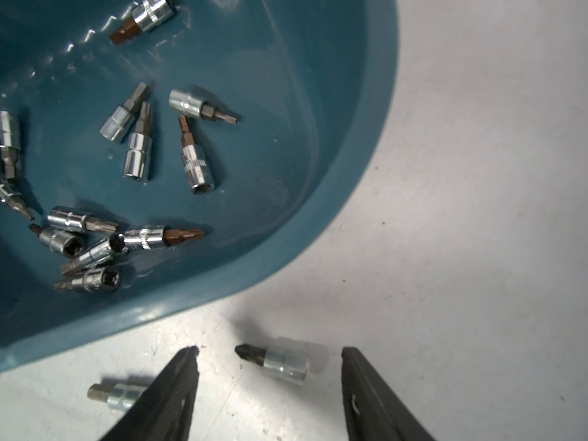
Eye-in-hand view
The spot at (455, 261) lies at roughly 4 in from the camera.
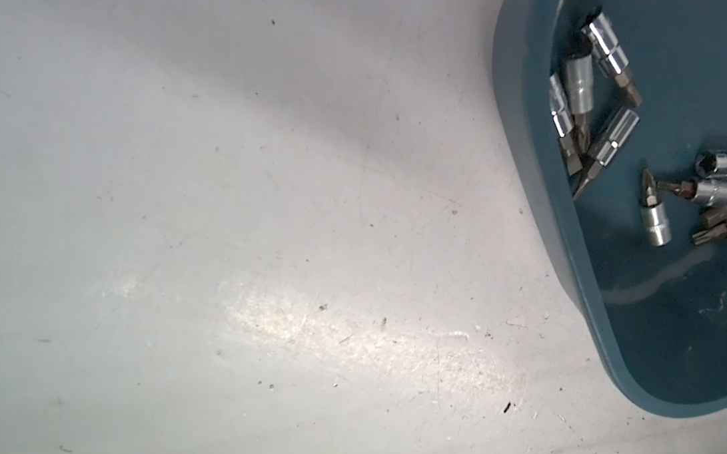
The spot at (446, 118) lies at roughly 6 in from the camera.
